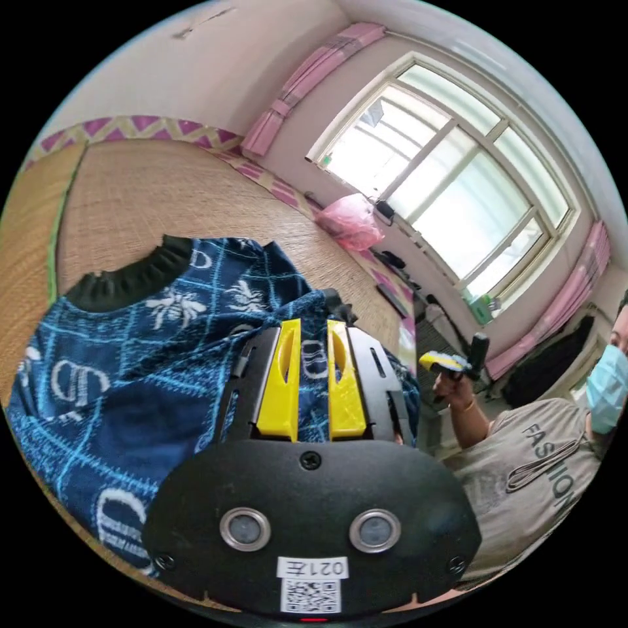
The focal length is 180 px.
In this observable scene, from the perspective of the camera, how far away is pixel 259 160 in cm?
150.4

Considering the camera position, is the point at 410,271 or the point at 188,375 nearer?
the point at 188,375

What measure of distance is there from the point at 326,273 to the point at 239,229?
0.32 meters

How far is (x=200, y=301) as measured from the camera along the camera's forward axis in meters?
0.28

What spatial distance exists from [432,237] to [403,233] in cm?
35.8

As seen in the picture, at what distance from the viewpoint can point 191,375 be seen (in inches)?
7.39

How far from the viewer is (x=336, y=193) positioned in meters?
1.48

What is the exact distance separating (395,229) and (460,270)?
0.80 metres

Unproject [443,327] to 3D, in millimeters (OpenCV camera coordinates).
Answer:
(1149, 67, 1429)

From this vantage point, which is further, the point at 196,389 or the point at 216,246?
the point at 216,246

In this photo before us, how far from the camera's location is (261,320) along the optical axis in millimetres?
299

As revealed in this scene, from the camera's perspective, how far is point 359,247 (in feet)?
3.40

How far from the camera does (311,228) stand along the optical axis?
87.1 centimetres

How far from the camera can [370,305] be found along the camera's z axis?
2.272 feet

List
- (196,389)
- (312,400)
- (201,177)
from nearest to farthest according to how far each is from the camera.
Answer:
(196,389), (312,400), (201,177)

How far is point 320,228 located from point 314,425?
98.6 cm

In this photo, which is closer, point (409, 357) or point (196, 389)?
point (196, 389)

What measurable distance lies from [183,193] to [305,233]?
1.735 ft

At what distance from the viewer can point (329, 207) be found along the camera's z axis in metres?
1.01

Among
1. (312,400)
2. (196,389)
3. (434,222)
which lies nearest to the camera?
(196,389)

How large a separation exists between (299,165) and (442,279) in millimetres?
1756

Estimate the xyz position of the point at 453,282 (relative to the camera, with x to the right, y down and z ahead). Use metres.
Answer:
(1.330, -0.358, 1.474)

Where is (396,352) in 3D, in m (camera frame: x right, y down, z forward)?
(0.279, 0.111, 0.594)
